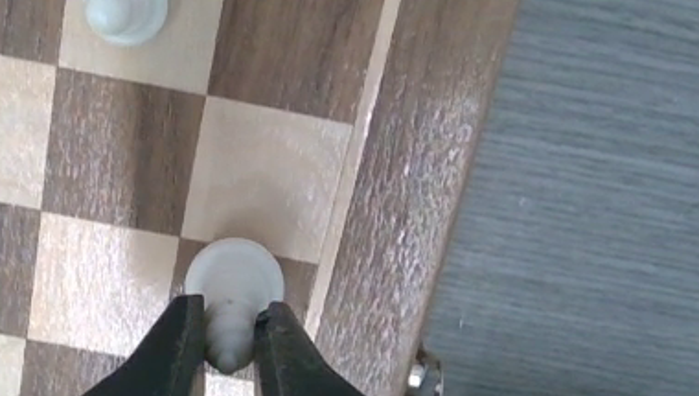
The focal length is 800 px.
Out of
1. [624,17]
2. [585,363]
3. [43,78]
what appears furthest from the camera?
[585,363]

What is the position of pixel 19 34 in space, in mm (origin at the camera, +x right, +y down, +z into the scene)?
(-64, -32, 148)

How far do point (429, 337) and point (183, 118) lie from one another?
3.47 inches

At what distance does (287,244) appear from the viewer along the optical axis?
0.167 meters

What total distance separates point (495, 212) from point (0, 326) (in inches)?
4.62

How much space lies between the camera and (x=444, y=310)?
20.3 cm

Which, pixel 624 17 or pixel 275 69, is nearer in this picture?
pixel 275 69

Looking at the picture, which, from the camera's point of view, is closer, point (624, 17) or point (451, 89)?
point (451, 89)

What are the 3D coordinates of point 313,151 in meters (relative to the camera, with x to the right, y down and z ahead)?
(-0.008, -0.009, 0.162)

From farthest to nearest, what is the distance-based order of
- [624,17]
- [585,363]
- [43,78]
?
1. [585,363]
2. [624,17]
3. [43,78]

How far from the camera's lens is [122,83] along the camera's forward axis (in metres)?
0.153

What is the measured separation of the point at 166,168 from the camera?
0.160 m

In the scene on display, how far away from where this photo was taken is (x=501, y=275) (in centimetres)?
20.1

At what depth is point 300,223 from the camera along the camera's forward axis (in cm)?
16.6

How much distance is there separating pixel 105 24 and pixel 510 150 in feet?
0.332

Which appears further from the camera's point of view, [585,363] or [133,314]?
[585,363]

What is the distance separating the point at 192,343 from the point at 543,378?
0.121 metres

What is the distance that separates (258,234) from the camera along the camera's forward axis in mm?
165

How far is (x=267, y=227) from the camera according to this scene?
0.542ft

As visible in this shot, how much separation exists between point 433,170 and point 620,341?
0.260ft

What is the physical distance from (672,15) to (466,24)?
56 mm

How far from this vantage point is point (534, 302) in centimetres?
20.4

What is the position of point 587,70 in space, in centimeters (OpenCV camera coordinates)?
(5.3, -2.8, 18.7)
